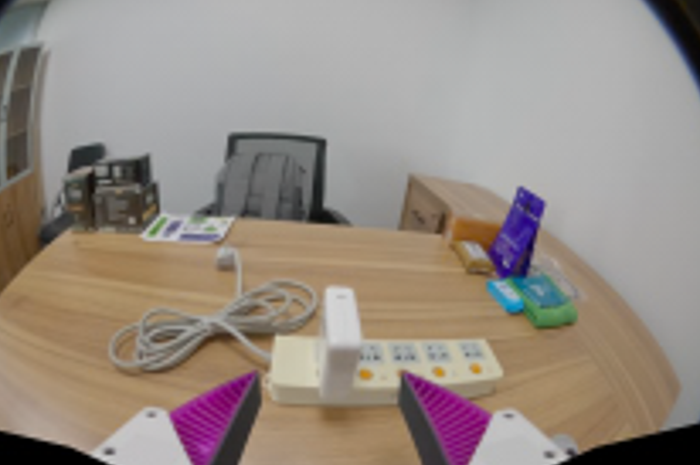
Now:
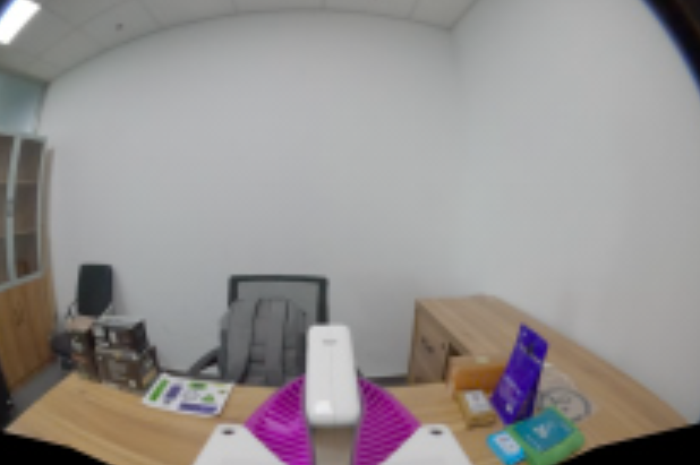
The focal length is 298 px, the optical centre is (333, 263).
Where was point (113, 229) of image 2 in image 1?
[108, 107]
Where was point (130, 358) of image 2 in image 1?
[133, 191]
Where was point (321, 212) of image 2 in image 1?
[322, 83]
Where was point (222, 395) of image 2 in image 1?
[225, 224]
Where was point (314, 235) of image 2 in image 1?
[313, 105]
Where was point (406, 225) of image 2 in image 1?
[406, 106]
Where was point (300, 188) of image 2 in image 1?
[304, 60]
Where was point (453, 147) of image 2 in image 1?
[461, 46]
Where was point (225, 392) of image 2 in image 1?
[228, 222]
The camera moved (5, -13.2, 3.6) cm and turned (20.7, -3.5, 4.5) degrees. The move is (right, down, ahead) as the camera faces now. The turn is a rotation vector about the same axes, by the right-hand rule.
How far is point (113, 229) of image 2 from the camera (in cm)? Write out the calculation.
In image 1: (108, 107)
Lens distortion: too large to triangulate
Depth ≈ 153.2 cm
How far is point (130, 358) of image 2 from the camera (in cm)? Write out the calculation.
In image 1: (133, 191)
Lens distortion: too large to triangulate
Depth ≈ 50.3 cm
